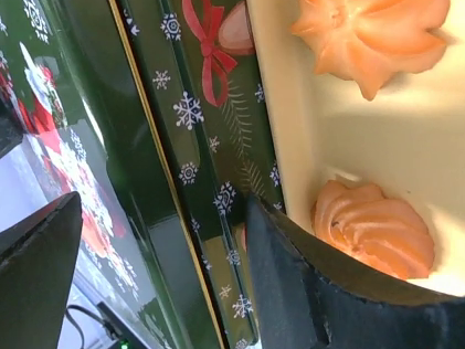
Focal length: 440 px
distance from fingertips to the yellow tray at x=436, y=139?
=> 0.085 m, roughly.
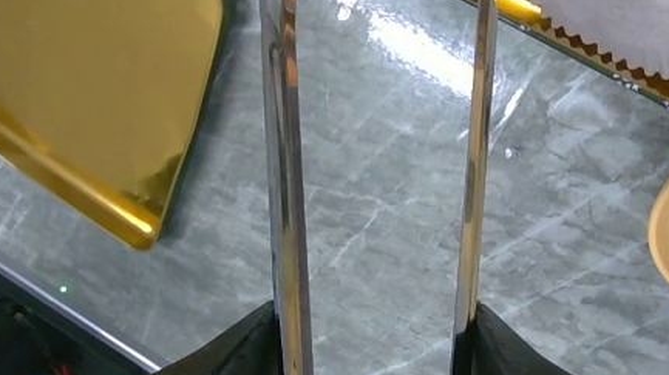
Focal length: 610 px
distance from fingertips to the tray at x=64, y=53?
=> 0.274 m, roughly.
